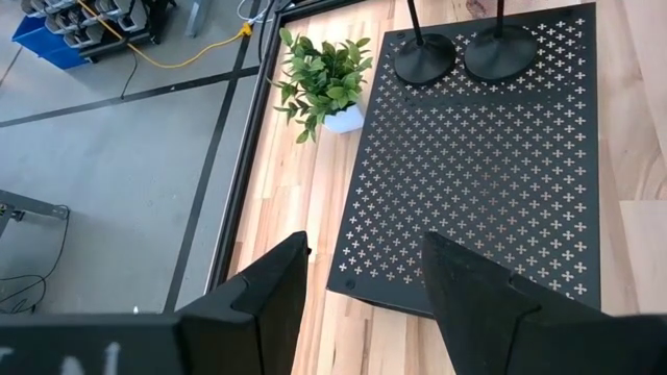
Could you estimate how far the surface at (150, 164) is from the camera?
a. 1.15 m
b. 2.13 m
b
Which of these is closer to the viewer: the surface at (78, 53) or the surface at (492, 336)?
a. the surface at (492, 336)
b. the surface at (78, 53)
a
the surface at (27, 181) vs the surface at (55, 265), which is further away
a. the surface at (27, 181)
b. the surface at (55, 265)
a
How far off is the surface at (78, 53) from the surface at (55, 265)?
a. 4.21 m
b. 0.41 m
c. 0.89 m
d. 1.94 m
d
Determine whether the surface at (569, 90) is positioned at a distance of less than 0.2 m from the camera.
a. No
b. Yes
a
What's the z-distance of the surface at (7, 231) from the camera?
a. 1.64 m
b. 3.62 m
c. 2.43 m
c
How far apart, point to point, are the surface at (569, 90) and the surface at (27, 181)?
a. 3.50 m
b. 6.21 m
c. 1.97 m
a
